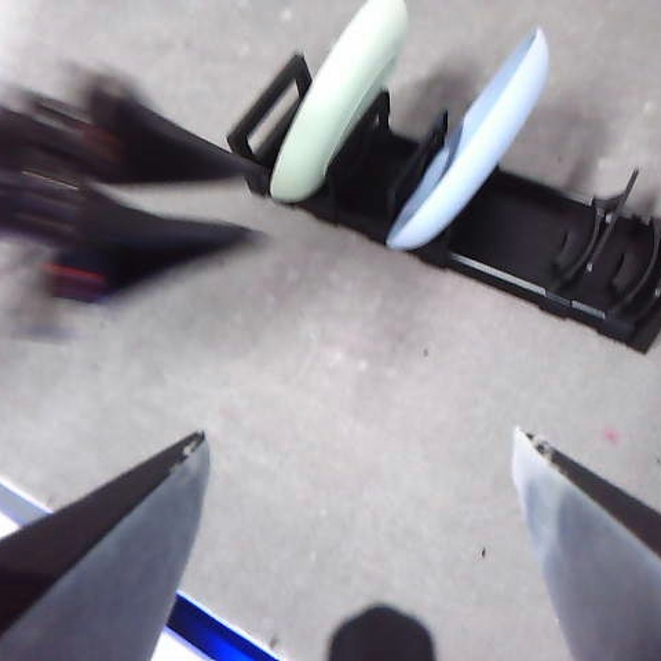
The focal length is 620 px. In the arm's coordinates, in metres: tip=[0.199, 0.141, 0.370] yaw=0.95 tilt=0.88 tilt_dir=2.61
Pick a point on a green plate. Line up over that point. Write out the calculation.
Green plate: pixel (342, 91)
Where the gripper would land: (417, 607)
Error right in the image ≈ -0.041 m
Error up in the image ≈ 0.321 m
Image right, in the arm's axes = (cos(yaw), sin(yaw)) = (cos(0.95), sin(0.95)) = (0.582, 0.813)
Image up, in the arm's axes = (-sin(yaw), cos(yaw)) = (-0.813, 0.582)
Move = error right * image right + error up * image up = -0.041 * (0.582, 0.813) + 0.321 * (-0.813, 0.582) = (-0.285, 0.153) m
Goal = tip + move = (0.199, 0.141) + (-0.285, 0.153) = (-0.086, 0.294) m
Distance to move = sqrt((-0.285)^2 + 0.153^2) = 0.323 m
Already lined up (within 0.02 m)? 0.323 >= 0.02, so no
